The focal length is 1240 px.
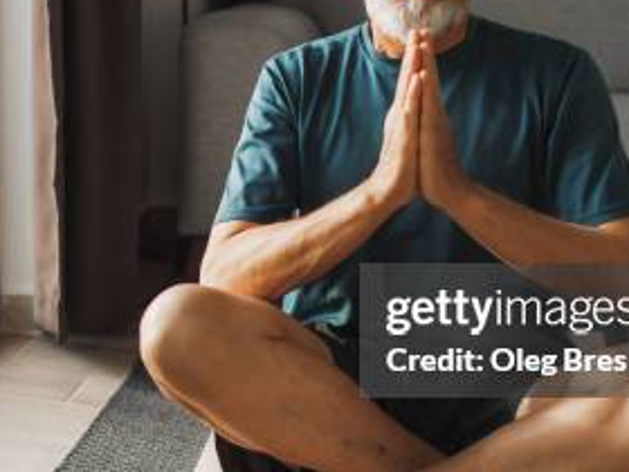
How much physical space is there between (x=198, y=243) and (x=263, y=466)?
1.35m

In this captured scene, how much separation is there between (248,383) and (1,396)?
0.98 metres

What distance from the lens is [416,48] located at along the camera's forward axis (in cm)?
145

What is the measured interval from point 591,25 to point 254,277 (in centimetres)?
204

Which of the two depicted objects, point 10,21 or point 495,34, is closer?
point 495,34

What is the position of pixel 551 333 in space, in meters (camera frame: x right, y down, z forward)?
(0.32, 0.13, 1.70)

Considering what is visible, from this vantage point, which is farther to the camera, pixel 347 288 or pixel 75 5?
pixel 75 5

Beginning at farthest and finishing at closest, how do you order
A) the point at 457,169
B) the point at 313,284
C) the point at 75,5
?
the point at 75,5
the point at 313,284
the point at 457,169

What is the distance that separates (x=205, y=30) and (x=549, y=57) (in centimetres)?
136

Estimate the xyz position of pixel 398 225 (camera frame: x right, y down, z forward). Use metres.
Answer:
(0.11, -0.01, 1.65)

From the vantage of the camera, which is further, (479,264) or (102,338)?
(102,338)

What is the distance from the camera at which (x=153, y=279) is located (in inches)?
123

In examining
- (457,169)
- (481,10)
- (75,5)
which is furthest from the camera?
(481,10)

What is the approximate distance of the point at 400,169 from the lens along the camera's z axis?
142cm

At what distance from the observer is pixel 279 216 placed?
1604mm

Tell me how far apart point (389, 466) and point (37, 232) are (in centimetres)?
125

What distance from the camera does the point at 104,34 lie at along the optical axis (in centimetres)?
263

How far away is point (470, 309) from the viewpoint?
1670 millimetres

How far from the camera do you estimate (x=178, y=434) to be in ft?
7.26

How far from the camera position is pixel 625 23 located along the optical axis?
3.30m

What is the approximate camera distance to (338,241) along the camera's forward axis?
146 cm

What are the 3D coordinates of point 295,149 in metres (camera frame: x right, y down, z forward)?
(-0.03, -0.12, 1.65)

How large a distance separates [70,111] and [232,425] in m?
1.22
